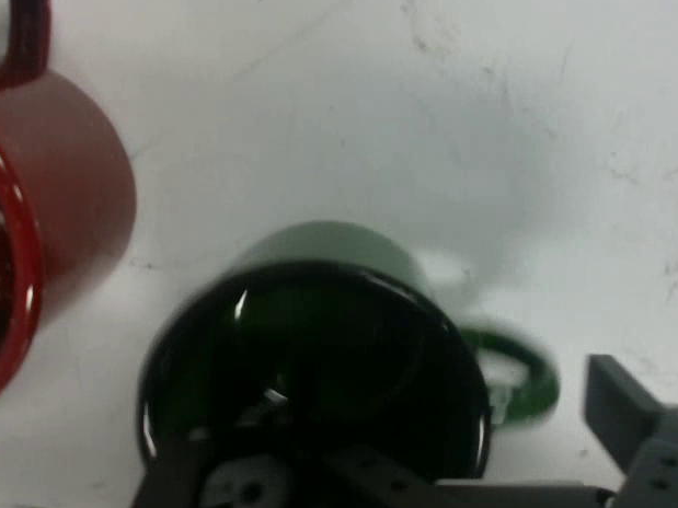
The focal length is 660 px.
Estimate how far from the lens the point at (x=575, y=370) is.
251 millimetres
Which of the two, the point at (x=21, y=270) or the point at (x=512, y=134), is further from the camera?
The point at (x=512, y=134)
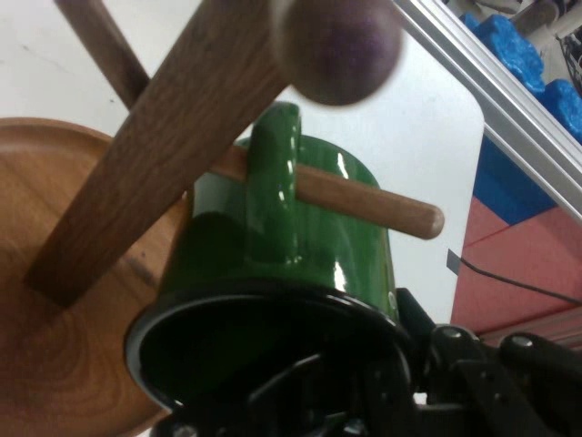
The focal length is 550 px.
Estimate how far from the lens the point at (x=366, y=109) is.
435 millimetres
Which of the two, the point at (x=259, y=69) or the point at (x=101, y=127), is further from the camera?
The point at (x=101, y=127)
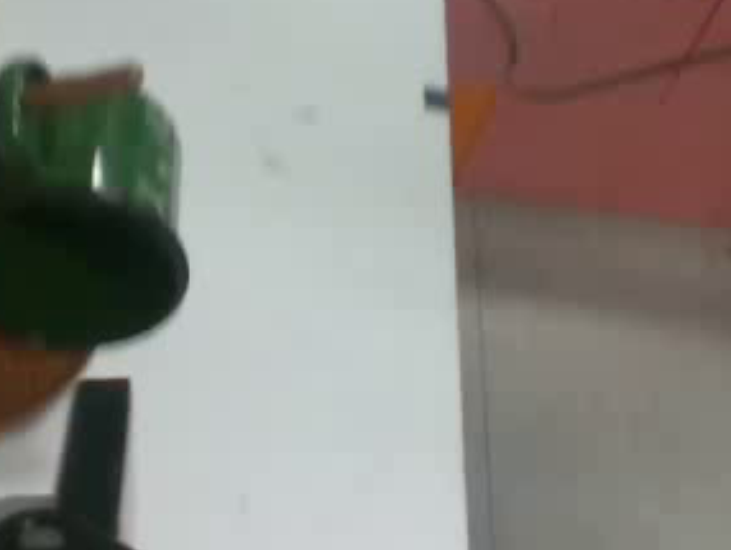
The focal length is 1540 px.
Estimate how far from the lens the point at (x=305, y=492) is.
649 millimetres
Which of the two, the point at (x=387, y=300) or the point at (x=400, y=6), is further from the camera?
The point at (x=400, y=6)
